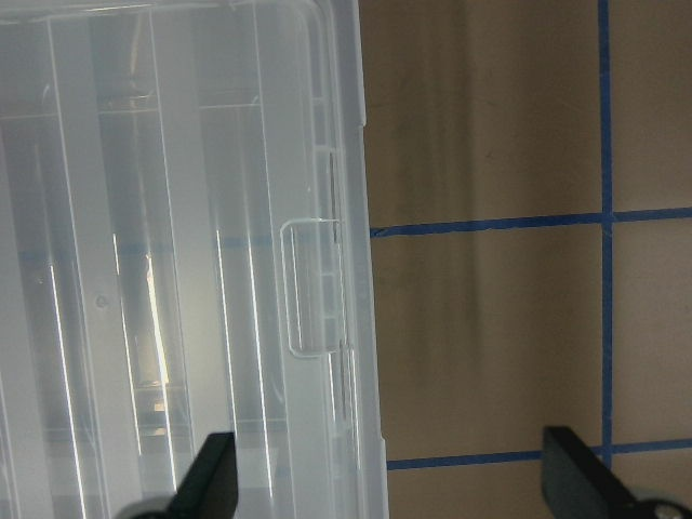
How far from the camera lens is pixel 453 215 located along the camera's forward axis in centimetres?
48.8

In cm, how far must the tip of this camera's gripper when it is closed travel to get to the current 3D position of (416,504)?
41.5

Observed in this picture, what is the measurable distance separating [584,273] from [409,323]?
180 millimetres

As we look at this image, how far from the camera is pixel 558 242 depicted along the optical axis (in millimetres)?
493

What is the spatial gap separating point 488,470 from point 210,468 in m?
0.46

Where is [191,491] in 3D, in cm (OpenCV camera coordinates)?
(-3.5, 5.2, 11.3)

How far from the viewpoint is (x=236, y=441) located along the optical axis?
491 millimetres

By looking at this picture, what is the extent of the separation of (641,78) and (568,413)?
33.6 centimetres

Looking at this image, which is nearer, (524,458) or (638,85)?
(638,85)

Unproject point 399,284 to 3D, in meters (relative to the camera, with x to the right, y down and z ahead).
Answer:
(0.050, 0.025, 0.495)

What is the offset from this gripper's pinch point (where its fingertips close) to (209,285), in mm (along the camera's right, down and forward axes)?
(-144, -32, 320)

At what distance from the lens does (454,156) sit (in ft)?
1.58

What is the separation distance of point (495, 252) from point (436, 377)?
0.454ft

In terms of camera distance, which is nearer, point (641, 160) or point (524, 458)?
point (641, 160)

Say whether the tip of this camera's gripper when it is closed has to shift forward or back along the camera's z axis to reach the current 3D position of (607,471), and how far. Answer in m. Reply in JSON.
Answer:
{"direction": "back", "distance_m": 0.042}

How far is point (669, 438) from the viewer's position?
51.8cm

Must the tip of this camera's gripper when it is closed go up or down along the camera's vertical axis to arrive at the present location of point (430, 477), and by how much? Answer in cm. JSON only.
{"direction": "down", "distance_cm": 16.7}

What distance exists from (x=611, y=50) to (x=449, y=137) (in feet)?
0.57

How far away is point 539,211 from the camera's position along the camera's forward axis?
48.9 centimetres

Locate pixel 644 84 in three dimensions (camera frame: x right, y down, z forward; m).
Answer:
(0.282, -0.166, 0.476)

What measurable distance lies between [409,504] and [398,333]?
18.2 centimetres

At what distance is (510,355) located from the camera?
50.5 centimetres

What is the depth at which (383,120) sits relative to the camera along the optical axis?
0.48 meters

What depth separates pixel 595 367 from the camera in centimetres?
50.7
